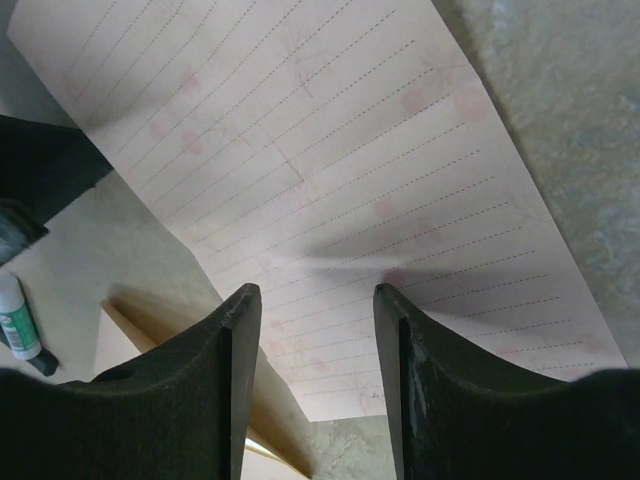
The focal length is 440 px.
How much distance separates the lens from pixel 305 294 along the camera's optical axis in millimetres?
173

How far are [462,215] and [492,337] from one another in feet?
0.144

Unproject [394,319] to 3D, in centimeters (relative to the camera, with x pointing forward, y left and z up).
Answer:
(12.7, -2.2, -2.3)

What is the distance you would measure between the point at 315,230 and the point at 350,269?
19mm

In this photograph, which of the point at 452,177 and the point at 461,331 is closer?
the point at 452,177

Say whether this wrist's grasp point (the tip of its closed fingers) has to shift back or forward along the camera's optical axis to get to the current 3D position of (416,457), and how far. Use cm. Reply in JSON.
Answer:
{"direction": "back", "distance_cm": 4.4}

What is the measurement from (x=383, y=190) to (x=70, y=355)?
0.323m

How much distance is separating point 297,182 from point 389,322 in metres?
0.055

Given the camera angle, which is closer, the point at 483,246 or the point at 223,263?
the point at 483,246

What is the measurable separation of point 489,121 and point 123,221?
17.5cm

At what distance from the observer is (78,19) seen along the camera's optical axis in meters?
0.162

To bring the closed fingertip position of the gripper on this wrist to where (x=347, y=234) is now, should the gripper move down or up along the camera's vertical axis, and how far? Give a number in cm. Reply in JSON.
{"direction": "up", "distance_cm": 3.0}

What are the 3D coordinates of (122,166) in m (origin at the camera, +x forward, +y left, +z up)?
(0.188, 0.085, 0.032)

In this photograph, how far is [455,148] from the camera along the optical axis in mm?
116

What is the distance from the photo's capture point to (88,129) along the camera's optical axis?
0.189m

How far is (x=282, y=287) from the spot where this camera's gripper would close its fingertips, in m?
0.034

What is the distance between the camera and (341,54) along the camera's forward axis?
0.391ft

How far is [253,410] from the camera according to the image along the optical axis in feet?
0.784

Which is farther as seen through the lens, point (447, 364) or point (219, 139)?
point (219, 139)

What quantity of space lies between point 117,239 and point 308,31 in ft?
0.508

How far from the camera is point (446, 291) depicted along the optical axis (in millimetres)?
139

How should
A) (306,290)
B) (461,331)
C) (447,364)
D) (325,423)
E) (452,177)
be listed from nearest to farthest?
1. (447,364)
2. (452,177)
3. (461,331)
4. (306,290)
5. (325,423)

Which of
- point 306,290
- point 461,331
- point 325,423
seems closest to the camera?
point 461,331

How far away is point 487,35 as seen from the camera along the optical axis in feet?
0.328

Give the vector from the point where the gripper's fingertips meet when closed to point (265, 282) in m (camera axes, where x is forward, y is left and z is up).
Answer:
(0.033, 0.022, 0.010)

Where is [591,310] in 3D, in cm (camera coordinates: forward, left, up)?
(11.8, -7.5, -1.9)

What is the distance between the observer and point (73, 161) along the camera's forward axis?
7.16 inches
